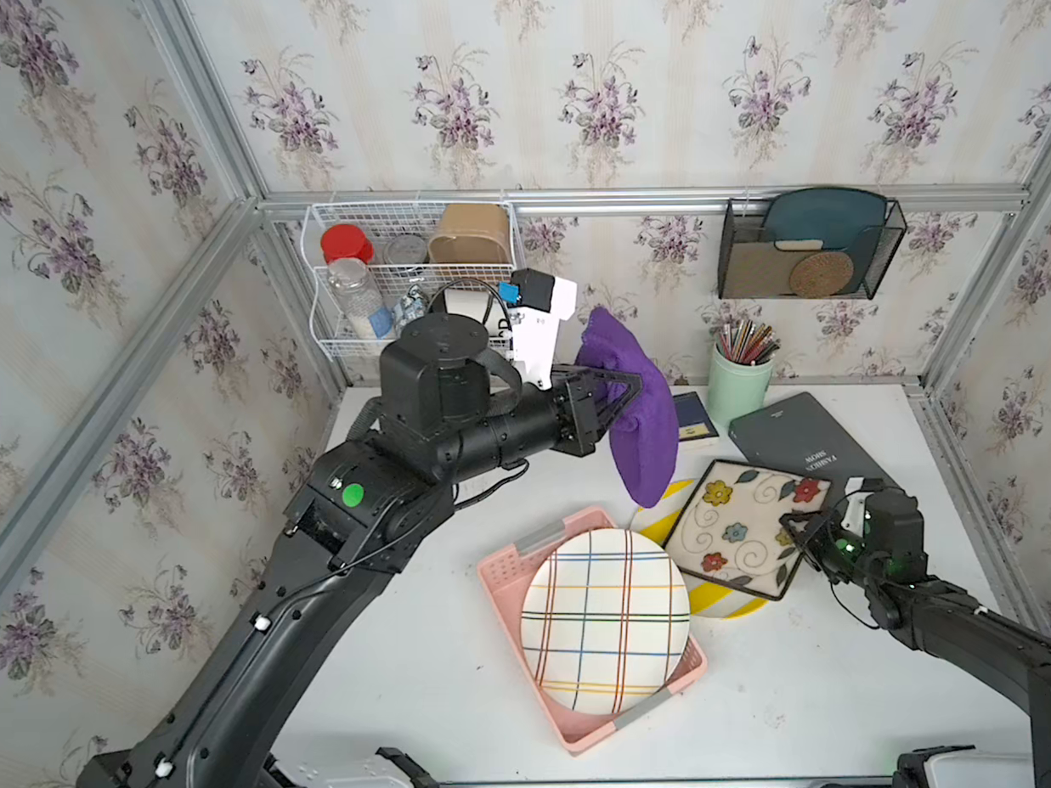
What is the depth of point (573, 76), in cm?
86.0
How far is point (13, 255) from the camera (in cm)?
59.9
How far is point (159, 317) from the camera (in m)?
0.76
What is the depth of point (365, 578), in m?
0.39
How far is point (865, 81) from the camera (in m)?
0.87
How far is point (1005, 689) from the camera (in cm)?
52.3
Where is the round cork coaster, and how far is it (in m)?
(817, 274), 0.996 m
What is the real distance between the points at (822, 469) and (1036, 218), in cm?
51.1
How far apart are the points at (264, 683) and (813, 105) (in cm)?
95.4
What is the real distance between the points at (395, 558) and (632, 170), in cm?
76.0
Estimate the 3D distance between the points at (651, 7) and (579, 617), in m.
0.82
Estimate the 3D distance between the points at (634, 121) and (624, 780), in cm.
90.4
